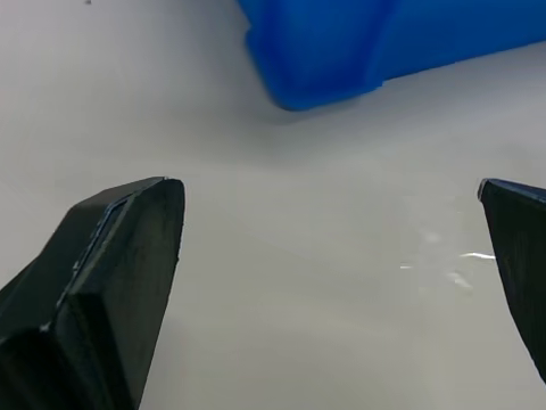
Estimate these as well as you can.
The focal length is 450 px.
The surface at x=88, y=229 is at a depth of 67 mm.
The vector from the surface at x=345, y=124 to the surface at x=68, y=394 has a length of 145 mm.
The scene depth at the surface at x=345, y=124 is 181 mm.
The camera is separated from the surface at x=311, y=44 by 172 mm.
From the viewpoint of this photo, the surface at x=138, y=372 is 70 mm away.
From the look of it, the surface at x=68, y=394 is 60 mm from the camera.
In the real scene, the surface at x=311, y=44 and the surface at x=88, y=229 are separated by 130 mm, point to point.
